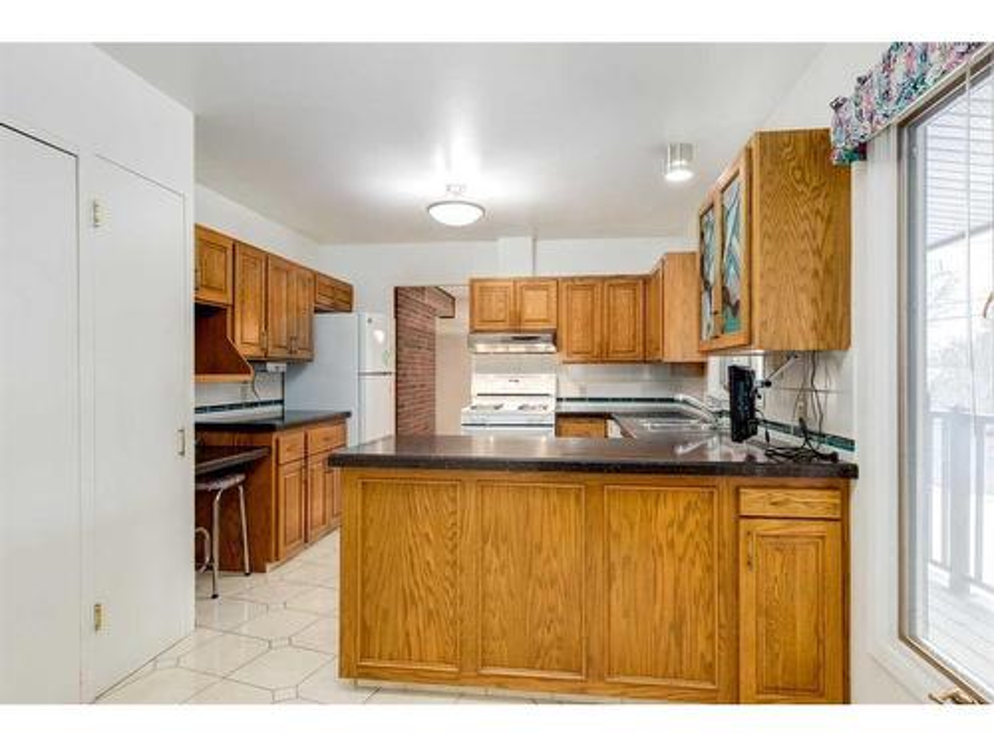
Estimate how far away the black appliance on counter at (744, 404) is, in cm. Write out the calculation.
Opposite edges: (739, 365), (742, 442)
Actual span ≈ 31.3 cm
Span in pixels = √((742 - 739)² + (442 - 365)²) = 77 px
Focal length ≈ 560 px
Depth = focal length × actual span / span in pixels = 560 × 31.3 / 77 = 227.6 cm
